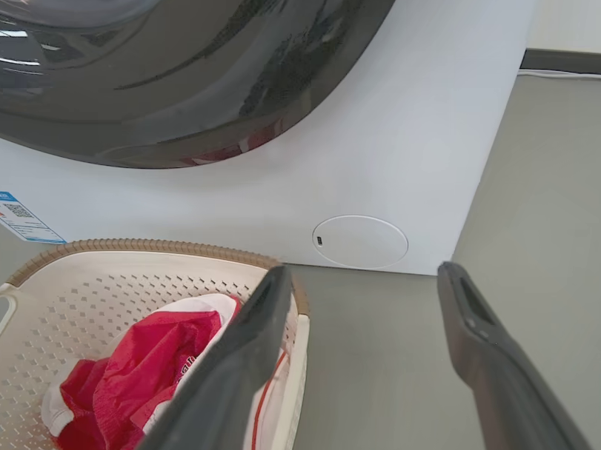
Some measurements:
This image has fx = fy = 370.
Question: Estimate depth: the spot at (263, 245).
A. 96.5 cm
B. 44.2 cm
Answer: B. 44.2 cm

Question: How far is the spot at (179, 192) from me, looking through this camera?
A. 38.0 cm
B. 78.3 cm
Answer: A. 38.0 cm

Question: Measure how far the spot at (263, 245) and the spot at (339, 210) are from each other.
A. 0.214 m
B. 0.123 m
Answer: B. 0.123 m

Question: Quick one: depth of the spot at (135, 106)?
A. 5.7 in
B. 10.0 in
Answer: B. 10.0 in

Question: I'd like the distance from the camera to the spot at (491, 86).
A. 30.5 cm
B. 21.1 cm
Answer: B. 21.1 cm

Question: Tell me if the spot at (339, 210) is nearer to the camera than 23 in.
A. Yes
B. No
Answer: A. Yes

